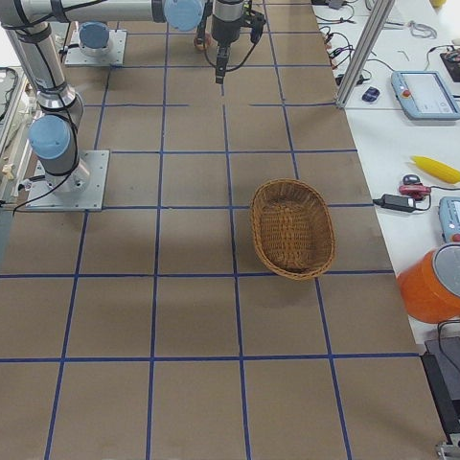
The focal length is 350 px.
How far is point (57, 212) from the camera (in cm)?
117.9
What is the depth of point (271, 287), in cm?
104.3
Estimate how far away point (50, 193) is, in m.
1.18
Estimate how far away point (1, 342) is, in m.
0.97
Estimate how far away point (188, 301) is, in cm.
102.8
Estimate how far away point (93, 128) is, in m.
1.36
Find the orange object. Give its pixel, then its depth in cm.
(448, 282), 91.2 cm
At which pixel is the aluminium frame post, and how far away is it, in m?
(378, 22), 1.100 m
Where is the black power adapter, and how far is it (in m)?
(388, 199), 1.258 m
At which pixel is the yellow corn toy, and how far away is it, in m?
(433, 169), 1.308 m
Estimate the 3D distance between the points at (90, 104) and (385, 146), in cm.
120.0
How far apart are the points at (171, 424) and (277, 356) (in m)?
0.33
